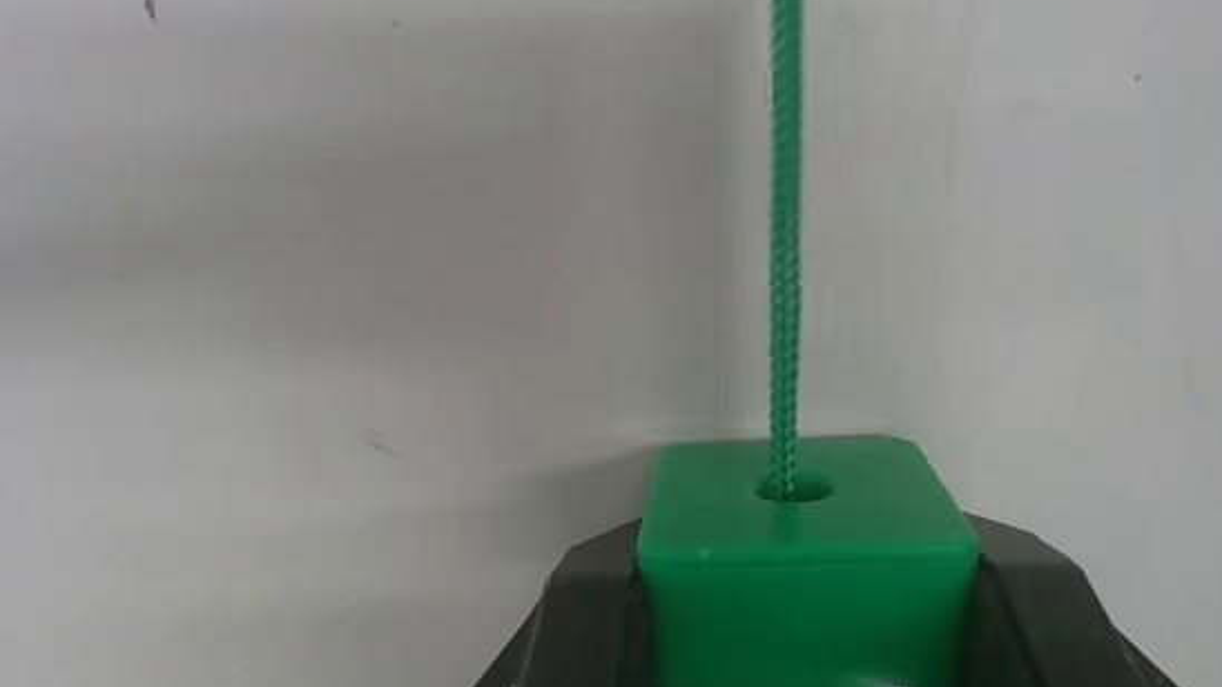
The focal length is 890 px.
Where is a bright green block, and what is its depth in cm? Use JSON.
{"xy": [810, 614], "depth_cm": 7.4}
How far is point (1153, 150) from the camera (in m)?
0.09
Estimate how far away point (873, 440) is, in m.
0.09
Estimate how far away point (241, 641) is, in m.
0.10
